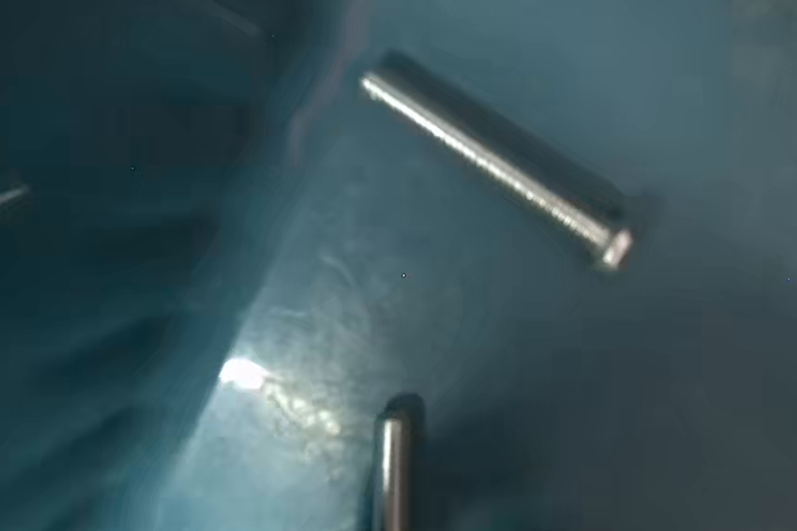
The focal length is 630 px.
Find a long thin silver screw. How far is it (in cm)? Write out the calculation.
Position in the image: (607, 240)
Edges: (361, 82), (625, 256)
Apparent size = √((625 − 361)² + (256 − 82)²) = 316 px
Physical size ≈ 4.4 cm
Depth = focal length × physical size / apparent size = 630 × 4.4 / 316 = 8.8 cm
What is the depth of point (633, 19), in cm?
8.6
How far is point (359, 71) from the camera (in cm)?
9.0
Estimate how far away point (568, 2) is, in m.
0.086
